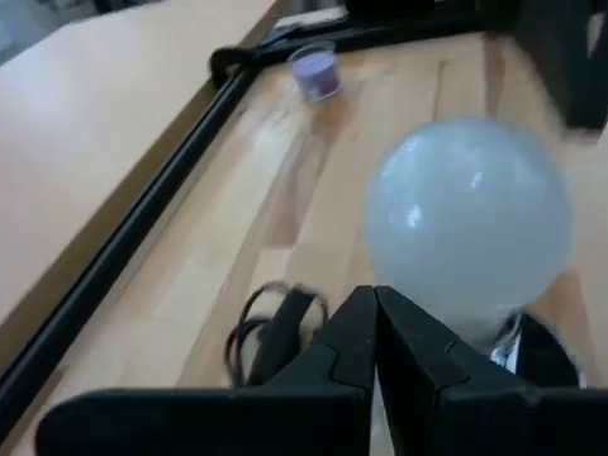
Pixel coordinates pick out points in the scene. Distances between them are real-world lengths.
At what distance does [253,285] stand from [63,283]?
0.189 m

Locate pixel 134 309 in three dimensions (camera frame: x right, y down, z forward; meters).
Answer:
(-0.124, 0.060, 0.312)

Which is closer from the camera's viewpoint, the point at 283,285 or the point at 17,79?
the point at 283,285

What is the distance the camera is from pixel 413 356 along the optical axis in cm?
6.7

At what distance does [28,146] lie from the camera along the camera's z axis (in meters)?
0.605

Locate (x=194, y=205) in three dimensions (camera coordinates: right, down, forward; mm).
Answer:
(-99, -20, 382)

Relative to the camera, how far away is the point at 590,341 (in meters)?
0.193

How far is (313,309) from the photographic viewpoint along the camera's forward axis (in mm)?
261

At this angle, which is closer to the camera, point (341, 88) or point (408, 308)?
point (408, 308)

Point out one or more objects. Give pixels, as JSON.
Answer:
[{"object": "bulb", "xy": [470, 217]}]

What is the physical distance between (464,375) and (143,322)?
28.0 centimetres

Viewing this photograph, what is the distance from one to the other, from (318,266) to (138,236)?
174 mm

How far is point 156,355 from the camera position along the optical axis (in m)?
0.275

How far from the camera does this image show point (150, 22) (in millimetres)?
928

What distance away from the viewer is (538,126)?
12.43 inches

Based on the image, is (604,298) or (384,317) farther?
(604,298)

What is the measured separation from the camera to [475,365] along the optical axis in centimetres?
6.2

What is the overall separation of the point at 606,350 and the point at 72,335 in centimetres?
33.8
